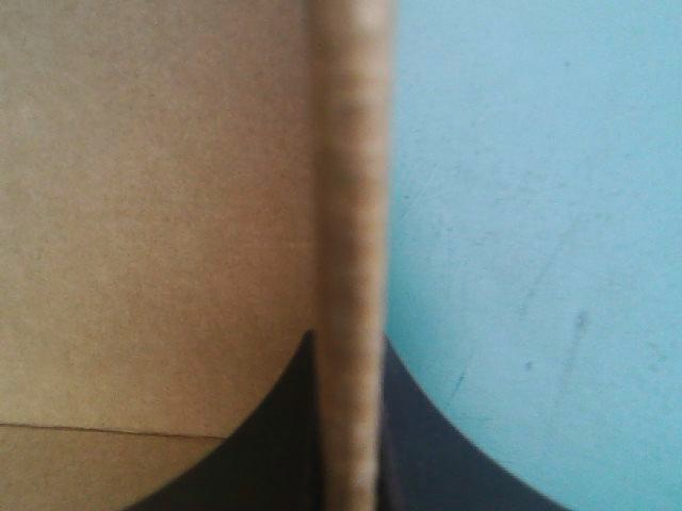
Question: What distance separates the spot at (x=556, y=411) from the camera? Tell me briefly.
Answer: Roughly 0.292 m.

Question: How far into the scene is the spot at (x=499, y=187), counting from the camera? Tell me briefly.
Answer: About 0.306 m.

Question: Is the spot at (x=510, y=390) more than 0.42 m from where the picture was taken? Return a boolean.
Answer: False

Question: Range to the spot at (x=438, y=254)? Tell me briefly.
Answer: The spot at (x=438, y=254) sits about 0.304 m away.

Question: What's the depth of the spot at (x=406, y=111) in this frame? Tell me briefly.
Answer: The camera is 0.315 m from the spot at (x=406, y=111).

Question: Tell me the distance between the camera and the spot at (x=497, y=416). Tell me briefly.
Answer: The spot at (x=497, y=416) sits about 0.293 m away.

Question: How far is the spot at (x=406, y=111) to the spot at (x=497, y=416)? Tell me briefly.
Answer: About 0.182 m, straight-line.

